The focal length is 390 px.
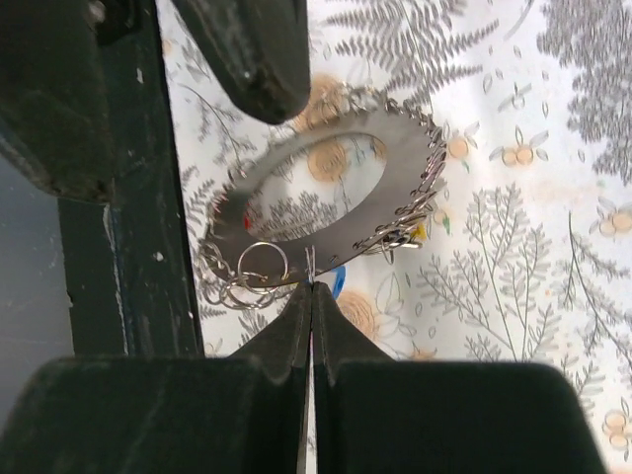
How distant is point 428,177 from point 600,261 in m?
0.117

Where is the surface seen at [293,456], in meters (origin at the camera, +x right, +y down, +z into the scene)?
(-0.004, 0.036, 0.064)

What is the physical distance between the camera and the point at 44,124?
0.060m

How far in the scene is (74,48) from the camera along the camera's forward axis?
2.69 inches

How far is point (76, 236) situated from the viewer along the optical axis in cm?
32.3

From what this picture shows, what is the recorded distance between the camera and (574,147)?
0.213m

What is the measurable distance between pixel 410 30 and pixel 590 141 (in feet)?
0.411

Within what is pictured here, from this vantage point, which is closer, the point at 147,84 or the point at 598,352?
the point at 598,352

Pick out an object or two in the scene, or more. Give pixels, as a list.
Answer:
- keyring [326, 237]

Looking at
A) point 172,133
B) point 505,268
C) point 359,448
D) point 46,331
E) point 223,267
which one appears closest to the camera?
point 359,448

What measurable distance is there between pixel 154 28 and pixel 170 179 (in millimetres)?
125

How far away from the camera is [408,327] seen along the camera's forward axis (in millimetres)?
237

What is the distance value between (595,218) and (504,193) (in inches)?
1.91

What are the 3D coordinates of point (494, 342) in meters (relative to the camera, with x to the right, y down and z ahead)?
(0.102, 0.058, 0.222)

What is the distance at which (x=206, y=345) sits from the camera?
0.279m

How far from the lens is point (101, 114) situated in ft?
0.231

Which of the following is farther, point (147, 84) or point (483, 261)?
point (147, 84)

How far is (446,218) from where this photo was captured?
0.233m
